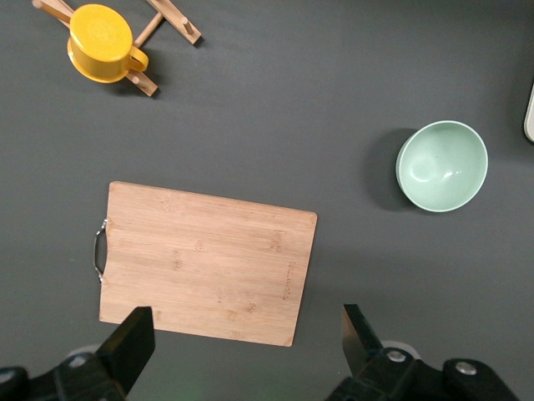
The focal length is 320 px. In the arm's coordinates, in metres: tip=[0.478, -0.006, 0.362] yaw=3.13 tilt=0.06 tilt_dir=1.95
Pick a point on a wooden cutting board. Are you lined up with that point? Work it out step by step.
Wooden cutting board: pixel (218, 265)
Going straight down, the gripper lands at: (257, 210)
Offset right in the picture ≈ -0.068 m
Offset up in the picture ≈ -0.089 m
Picture right, in the arm's axes = (cos(yaw), sin(yaw)) = (cos(3.13), sin(3.13)) = (-1.000, 0.012)
Picture up, in the arm's axes = (-sin(yaw), cos(yaw)) = (-0.012, -1.000)
Move = offset right * picture right + offset up * picture up = -0.068 * (-1.000, 0.012) + (-0.089) * (-0.012, -1.000) = (0.069, 0.088) m
Target = tip + move = (0.478, -0.006) + (0.069, 0.088) = (0.547, 0.082) m
Distance to move = sqrt(0.069^2 + 0.088^2) = 0.112 m
Lined up (within 0.02 m)? 0.112 >= 0.02, so no
